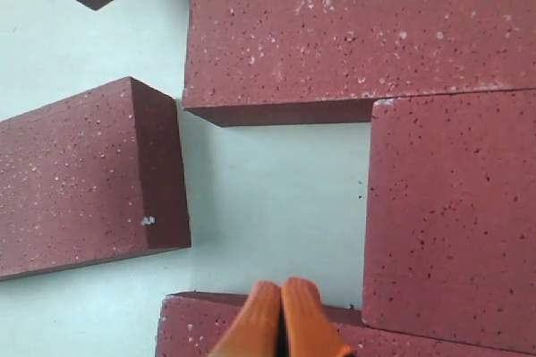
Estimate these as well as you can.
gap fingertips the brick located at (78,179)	22.3 cm
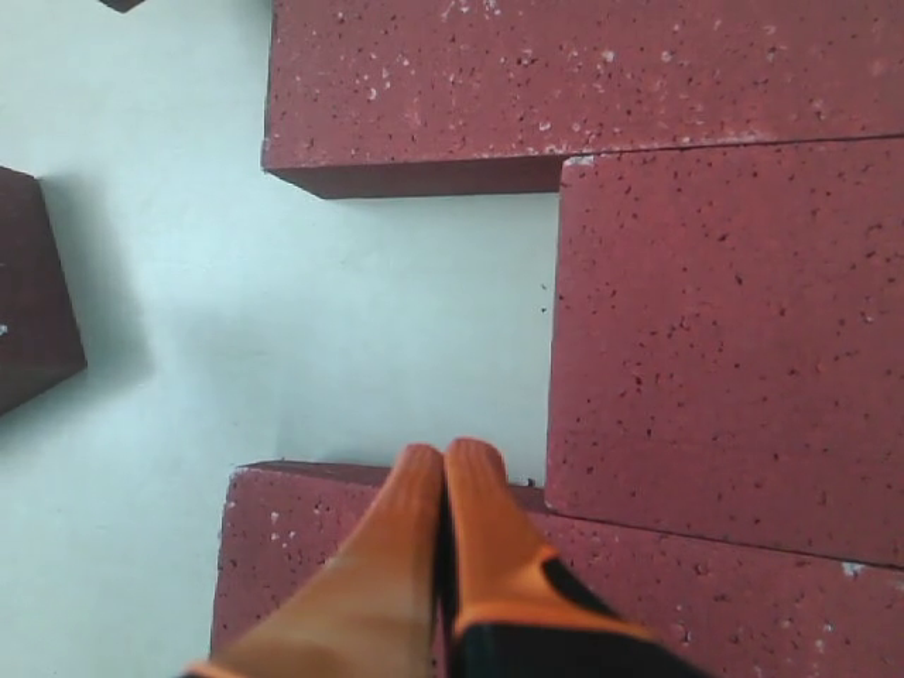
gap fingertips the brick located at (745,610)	12.7 cm
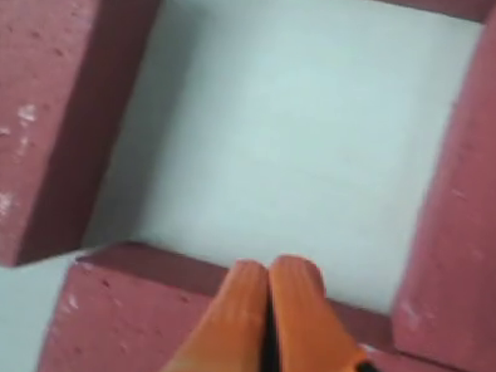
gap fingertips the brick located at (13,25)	15.6 cm
